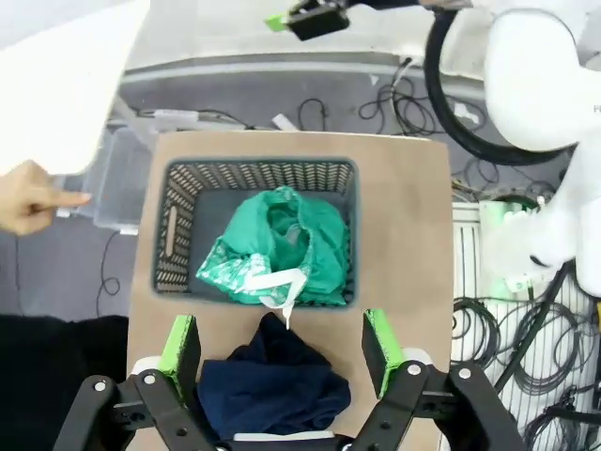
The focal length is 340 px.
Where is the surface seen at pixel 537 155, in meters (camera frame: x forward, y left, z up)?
(0.266, -0.227, 0.069)

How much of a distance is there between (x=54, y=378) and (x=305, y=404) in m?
0.489

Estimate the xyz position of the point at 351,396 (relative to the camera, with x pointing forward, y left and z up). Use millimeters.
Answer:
(528, -87, -288)

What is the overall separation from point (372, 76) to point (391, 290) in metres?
1.467

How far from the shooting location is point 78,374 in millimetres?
548

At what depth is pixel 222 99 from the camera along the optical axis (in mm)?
1715

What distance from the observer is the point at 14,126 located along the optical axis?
0.735m

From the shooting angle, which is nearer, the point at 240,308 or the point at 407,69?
the point at 240,308

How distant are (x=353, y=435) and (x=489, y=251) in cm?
48.7

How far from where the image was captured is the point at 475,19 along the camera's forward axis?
45.51 inches

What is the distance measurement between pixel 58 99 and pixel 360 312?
946mm

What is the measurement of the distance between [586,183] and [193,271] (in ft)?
2.188

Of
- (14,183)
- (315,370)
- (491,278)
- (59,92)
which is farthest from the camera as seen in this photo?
(59,92)

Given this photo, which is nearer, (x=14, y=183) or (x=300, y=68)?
(x=14, y=183)

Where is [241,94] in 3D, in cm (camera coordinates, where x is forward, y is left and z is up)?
(171.3, 31.6, 71.4)

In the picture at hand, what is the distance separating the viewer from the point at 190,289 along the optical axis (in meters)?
0.586

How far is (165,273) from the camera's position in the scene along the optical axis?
51.2 centimetres

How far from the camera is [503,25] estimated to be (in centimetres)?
20.5

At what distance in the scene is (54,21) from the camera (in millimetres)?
1242

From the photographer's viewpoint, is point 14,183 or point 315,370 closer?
point 14,183

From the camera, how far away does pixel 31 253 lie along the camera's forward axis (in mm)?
1617

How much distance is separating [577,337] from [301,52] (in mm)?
1744

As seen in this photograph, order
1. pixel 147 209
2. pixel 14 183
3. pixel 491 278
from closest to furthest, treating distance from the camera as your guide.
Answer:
pixel 14 183 → pixel 147 209 → pixel 491 278
